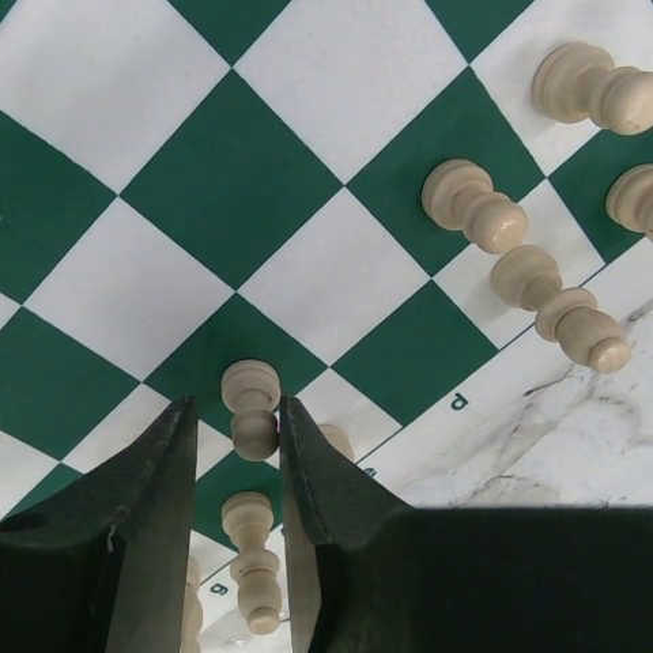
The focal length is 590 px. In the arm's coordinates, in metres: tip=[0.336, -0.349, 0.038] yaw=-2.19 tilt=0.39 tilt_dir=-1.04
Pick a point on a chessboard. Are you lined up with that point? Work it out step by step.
Chessboard: at (46, 203)
Spot straight below the gripper: (238, 407)
Gap right in the picture ≈ -0.040 m
Gap up in the picture ≈ 0.051 m
Picture right, in the arm's axes = (cos(yaw), sin(yaw)) = (cos(-2.19), sin(-2.19)) = (-0.580, -0.814)
Picture up, in the arm's axes = (-sin(yaw), cos(yaw)) = (0.814, -0.580)
Move = gap right * picture right + gap up * picture up = -0.040 * (-0.580, -0.814) + 0.051 * (0.814, -0.580) = (0.065, 0.003) m
Target = tip + move = (0.336, -0.349) + (0.065, 0.003) = (0.401, -0.346) m
Length of the move = sqrt(0.065^2 + 0.003^2) = 0.065 m
Lined up (within 0.02 m)? 0.065 >= 0.02, so no
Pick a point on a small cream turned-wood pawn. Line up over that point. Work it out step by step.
Small cream turned-wood pawn: at (584, 89)
Spot straight below the gripper: (238, 407)
Gap right in the picture ≈ 0.073 m
Gap up in the picture ≈ 0.075 m
Picture right, in the arm's axes = (cos(yaw), sin(yaw)) = (cos(-2.19), sin(-2.19)) = (-0.580, -0.814)
Picture up, in the arm's axes = (-sin(yaw), cos(yaw)) = (0.814, -0.580)
Move = gap right * picture right + gap up * picture up = 0.073 * (-0.580, -0.814) + 0.075 * (0.814, -0.580) = (0.019, -0.103) m
Target = tip + move = (0.336, -0.349) + (0.019, -0.103) = (0.355, -0.452) m
Length of the move = sqrt(0.019^2 + (-0.103)^2) = 0.105 m
Lined up before the move (within 0.02 m)? 0.105 >= 0.02, so no
